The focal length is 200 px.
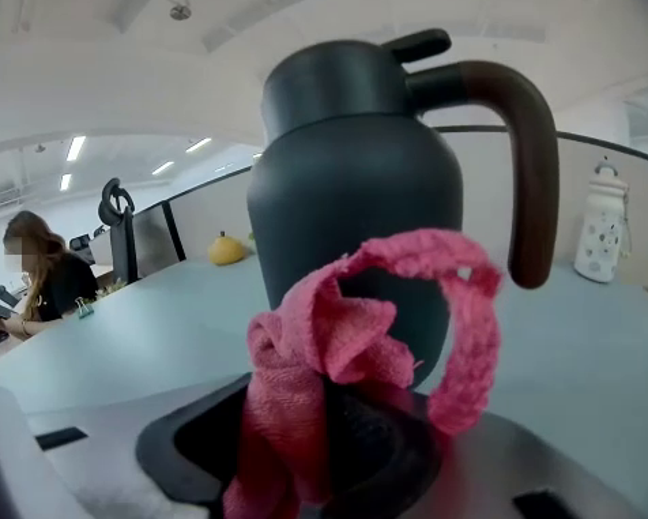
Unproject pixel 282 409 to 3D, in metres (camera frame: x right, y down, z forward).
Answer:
(-0.016, 0.062, 0.072)

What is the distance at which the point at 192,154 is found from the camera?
4641 mm

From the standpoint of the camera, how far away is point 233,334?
0.21 m

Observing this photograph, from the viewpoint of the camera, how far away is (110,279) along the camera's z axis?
0.78m

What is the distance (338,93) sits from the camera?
0.268 ft

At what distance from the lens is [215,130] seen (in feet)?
8.79

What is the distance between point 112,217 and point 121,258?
17.8 cm

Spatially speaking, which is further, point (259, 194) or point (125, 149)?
point (125, 149)

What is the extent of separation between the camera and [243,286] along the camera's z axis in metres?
0.35

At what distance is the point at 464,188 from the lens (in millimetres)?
357

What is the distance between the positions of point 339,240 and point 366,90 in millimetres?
71

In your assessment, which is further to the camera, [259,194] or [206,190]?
[206,190]

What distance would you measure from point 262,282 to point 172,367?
21.6 cm

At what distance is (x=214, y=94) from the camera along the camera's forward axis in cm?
245.7

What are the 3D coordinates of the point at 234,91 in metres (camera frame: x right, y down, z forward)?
(-1.448, -2.973, 2.826)

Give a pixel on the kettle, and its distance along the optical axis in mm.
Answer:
[357,195], 82 mm

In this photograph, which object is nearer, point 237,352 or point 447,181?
point 447,181

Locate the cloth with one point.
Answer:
[362, 352]

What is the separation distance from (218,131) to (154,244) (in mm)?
2932
